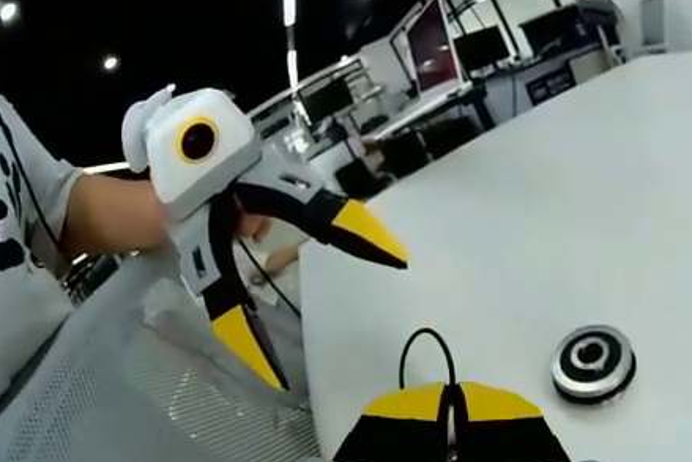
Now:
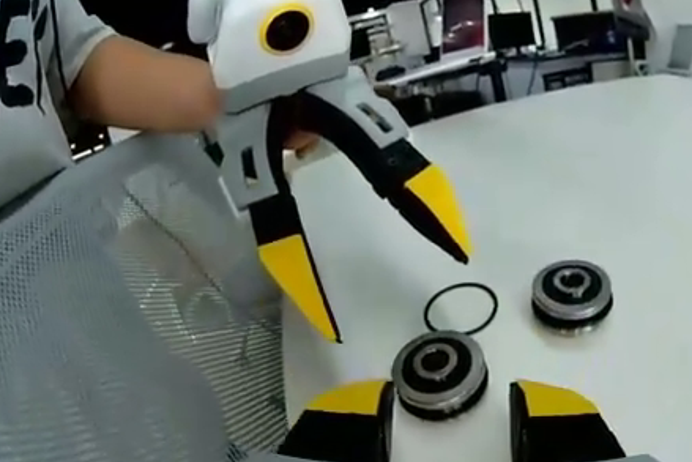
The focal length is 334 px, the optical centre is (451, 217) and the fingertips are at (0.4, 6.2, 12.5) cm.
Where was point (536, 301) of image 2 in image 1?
[557, 382]
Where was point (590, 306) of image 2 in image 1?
[614, 377]
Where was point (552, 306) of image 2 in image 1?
[575, 386]
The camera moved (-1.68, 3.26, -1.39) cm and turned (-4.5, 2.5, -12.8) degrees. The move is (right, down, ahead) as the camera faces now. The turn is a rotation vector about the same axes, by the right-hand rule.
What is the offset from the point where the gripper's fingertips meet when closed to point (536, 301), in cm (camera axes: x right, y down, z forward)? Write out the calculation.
Same point in image 1: (557, 382)
Lens distortion: too large to triangulate
Depth by eye ~ 16.2 cm
Right of the camera ~ 4.3 cm
Down from the camera ~ 4.3 cm
From the fingertips = (right, down, depth) - fingertips = (4.3, 4.3, 16.2) - (0.4, 6.2, 12.5) = (3.9, -1.9, 3.7) cm
Is that point where the fingertips would close? no
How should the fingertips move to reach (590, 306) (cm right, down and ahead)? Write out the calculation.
Same point in image 1: (614, 377)
Lens distortion: too large to triangulate
Depth by eye ~ 14.7 cm
Right of the camera ~ 6.7 cm
Down from the camera ~ 4.3 cm
From the fingertips = (right, down, depth) - fingertips = (6.7, 4.3, 14.7) - (0.4, 6.2, 12.5) = (6.3, -1.9, 2.2) cm
Is that point where the fingertips would close? no
